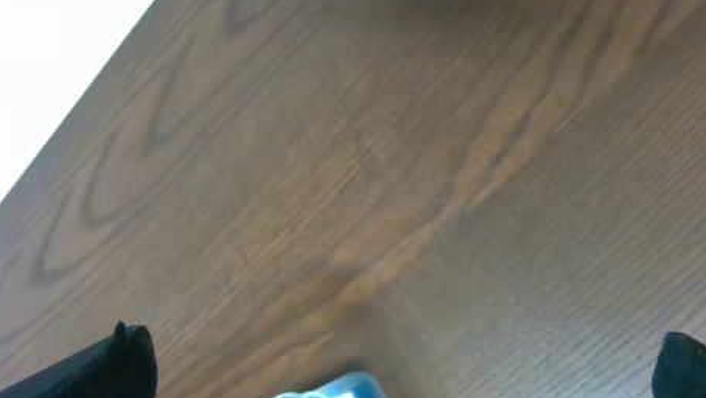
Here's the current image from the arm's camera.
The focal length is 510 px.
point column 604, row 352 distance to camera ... 295 mm.
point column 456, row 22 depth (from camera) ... 349 mm.
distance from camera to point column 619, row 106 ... 296 mm.
